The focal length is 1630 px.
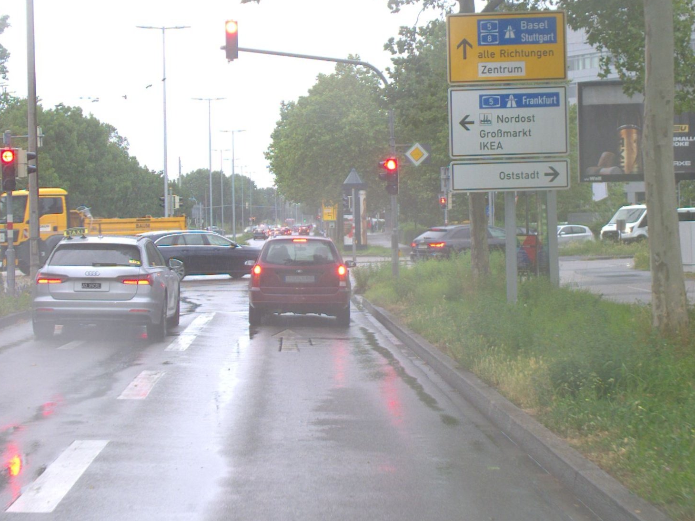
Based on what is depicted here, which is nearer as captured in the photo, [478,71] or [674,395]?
[674,395]

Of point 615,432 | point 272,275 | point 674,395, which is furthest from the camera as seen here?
point 272,275

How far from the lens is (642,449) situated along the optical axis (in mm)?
10173

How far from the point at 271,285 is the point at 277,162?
2093 mm

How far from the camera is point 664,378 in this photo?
12.9m

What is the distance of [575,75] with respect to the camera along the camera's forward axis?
26.7 meters

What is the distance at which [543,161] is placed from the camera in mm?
26809

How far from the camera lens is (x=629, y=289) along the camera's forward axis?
26.7 metres

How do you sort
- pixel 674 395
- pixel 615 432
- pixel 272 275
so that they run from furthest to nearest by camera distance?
1. pixel 272 275
2. pixel 674 395
3. pixel 615 432

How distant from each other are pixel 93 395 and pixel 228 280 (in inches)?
205

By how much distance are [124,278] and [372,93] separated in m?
6.52

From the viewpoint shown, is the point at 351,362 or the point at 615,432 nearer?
the point at 615,432

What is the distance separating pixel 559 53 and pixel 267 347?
22.2 ft

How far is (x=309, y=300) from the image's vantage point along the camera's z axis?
26.2m

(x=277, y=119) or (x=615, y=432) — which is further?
(x=277, y=119)

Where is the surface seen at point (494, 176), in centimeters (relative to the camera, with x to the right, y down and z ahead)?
(242, -137, 2688)

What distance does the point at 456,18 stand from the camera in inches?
1053

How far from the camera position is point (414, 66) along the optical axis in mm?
26874

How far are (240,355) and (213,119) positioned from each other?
3885 mm

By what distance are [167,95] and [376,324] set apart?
5108 mm

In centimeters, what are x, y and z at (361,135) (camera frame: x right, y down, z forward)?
(23, -205, 2695)

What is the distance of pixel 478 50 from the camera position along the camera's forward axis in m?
26.8

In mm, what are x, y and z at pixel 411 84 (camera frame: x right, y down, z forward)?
(1224, -3336, 31189)
